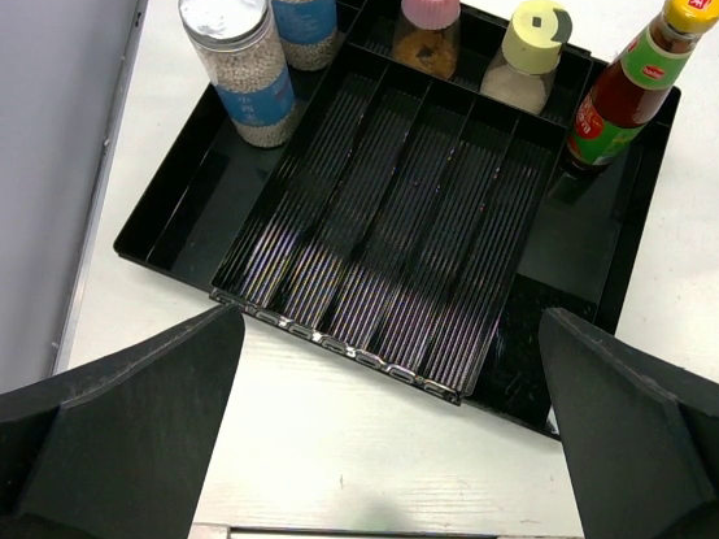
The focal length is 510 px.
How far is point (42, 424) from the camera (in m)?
0.07
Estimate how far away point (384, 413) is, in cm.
40.6
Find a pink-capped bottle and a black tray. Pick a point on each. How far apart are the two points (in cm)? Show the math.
Pink-capped bottle: pixel (428, 42), depth ≈ 42.9 cm
Black tray: pixel (408, 238), depth ≈ 43.2 cm
Offset across the image ≈ 16.7 cm
Depth offset = 43.2 - 42.9 = 0.3 cm
Total distance = √(offset across the image² + depth offset²) = √(16.7² + 0.3²) = 16.7 cm
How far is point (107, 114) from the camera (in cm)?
51.6
